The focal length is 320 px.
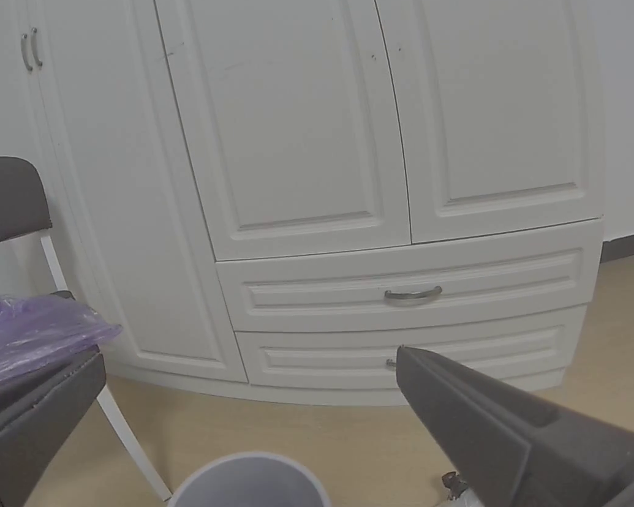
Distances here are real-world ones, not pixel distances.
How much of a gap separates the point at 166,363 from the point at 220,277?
1.271 feet

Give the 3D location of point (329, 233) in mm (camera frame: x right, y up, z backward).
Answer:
(25, 37, -608)

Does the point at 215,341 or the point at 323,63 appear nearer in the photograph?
the point at 323,63

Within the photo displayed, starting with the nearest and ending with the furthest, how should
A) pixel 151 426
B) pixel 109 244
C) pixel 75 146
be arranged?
1. pixel 75 146
2. pixel 109 244
3. pixel 151 426

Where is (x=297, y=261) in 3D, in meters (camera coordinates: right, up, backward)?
(-0.038, -0.015, -0.636)

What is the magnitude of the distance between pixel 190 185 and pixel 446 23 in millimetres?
561

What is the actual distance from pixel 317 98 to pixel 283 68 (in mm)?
81

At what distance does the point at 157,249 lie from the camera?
676 millimetres

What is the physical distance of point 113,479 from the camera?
60.0 cm

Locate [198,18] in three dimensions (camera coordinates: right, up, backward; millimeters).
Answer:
(-200, 428, -449)

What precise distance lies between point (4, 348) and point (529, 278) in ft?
2.995

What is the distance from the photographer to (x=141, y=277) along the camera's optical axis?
719 millimetres

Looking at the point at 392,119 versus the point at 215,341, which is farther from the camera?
the point at 215,341

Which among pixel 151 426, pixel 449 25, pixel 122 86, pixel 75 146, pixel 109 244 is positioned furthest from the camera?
pixel 151 426

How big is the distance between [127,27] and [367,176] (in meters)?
0.570

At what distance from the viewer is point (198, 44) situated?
1.549 feet

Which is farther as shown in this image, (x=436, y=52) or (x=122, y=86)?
(x=122, y=86)

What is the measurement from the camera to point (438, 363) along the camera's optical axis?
0.090m

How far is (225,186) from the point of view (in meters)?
0.590

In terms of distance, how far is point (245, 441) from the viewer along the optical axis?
2.430 ft

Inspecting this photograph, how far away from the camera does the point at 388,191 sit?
56.3cm

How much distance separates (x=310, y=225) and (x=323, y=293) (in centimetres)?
14.8

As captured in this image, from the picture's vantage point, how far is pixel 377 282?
2.085ft
